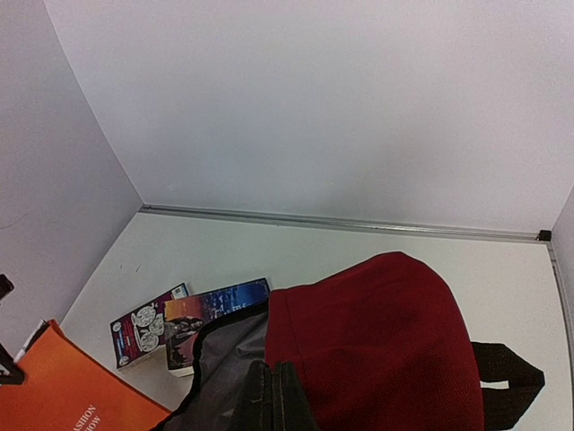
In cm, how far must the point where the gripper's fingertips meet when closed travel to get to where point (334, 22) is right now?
48.6

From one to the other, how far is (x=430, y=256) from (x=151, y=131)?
2.297 feet

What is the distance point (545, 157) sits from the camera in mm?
429

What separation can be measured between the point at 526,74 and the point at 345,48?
1.007 ft

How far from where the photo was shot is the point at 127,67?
0.58m

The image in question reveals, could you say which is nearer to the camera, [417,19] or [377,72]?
[417,19]

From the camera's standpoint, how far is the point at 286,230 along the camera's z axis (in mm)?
708

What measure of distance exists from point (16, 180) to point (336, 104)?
0.71 metres

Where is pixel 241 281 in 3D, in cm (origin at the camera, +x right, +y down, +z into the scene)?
(-8.0, 13.5, 62.7)

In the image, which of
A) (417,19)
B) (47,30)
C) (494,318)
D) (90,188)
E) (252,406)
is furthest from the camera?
(90,188)

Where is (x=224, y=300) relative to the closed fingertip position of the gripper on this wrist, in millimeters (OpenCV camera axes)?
(-106, 105, 460)

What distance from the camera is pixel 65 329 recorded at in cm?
60.7

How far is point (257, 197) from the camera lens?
0.76 m

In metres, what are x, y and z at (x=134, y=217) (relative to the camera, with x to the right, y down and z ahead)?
(-0.448, 0.005, 0.876)

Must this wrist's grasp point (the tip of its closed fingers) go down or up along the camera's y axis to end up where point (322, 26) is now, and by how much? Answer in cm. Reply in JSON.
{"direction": "up", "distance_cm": 35.3}

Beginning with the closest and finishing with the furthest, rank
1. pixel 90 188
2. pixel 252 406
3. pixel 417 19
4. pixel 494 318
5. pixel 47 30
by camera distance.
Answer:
pixel 252 406 → pixel 417 19 → pixel 494 318 → pixel 47 30 → pixel 90 188

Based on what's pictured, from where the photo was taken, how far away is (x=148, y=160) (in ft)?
2.57

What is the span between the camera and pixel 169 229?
2.617 ft

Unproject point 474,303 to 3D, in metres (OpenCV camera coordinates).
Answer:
(0.353, 0.159, 0.471)

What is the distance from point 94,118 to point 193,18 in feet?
1.47

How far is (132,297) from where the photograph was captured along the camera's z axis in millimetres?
649

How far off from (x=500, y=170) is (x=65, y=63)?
40.71 inches

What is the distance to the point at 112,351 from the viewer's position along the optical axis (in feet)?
1.79

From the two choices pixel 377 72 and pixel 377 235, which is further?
pixel 377 235

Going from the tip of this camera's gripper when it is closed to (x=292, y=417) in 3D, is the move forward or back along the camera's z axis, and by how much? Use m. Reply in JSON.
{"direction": "back", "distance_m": 0.032}

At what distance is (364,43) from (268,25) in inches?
6.34

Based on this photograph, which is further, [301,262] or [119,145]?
[119,145]
